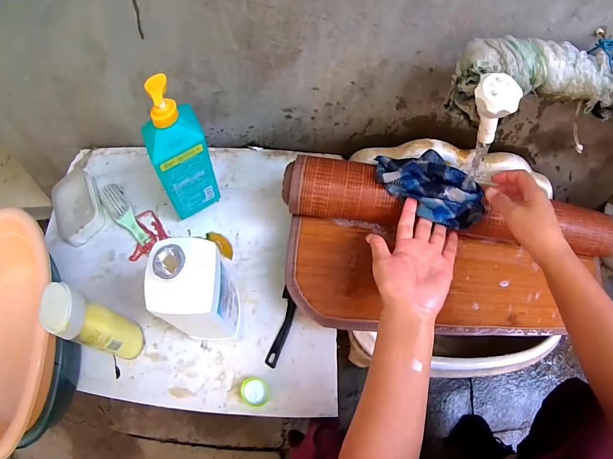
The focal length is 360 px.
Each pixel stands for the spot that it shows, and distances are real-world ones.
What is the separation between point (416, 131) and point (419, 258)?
0.266 m

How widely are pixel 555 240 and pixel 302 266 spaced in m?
0.334

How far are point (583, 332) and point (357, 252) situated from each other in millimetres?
329

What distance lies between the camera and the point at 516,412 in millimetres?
802

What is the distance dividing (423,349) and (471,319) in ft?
0.633

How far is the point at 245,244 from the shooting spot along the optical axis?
590 mm

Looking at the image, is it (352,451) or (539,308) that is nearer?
(352,451)

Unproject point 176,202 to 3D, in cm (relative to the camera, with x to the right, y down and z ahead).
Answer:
(-20.4, -4.4, 53.7)

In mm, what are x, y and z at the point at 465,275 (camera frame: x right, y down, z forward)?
(247, 72, 525)

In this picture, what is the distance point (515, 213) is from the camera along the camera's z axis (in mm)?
366

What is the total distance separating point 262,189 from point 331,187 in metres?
0.174

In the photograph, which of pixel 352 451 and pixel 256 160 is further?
pixel 256 160

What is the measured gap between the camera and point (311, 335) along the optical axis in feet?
1.732

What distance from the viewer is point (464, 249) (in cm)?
54.5

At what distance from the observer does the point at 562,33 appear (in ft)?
1.084

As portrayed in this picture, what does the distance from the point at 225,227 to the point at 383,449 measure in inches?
16.67

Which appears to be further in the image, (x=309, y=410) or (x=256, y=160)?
(x=256, y=160)

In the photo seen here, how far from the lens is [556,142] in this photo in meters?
0.535

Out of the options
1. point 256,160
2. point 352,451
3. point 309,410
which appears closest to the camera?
point 352,451

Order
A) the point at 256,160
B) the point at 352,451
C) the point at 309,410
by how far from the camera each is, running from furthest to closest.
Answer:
the point at 256,160, the point at 309,410, the point at 352,451

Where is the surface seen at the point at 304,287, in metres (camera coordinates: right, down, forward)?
(-0.004, 0.079, 0.498)

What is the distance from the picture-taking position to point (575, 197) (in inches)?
26.84

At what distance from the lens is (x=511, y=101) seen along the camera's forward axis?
0.279 metres
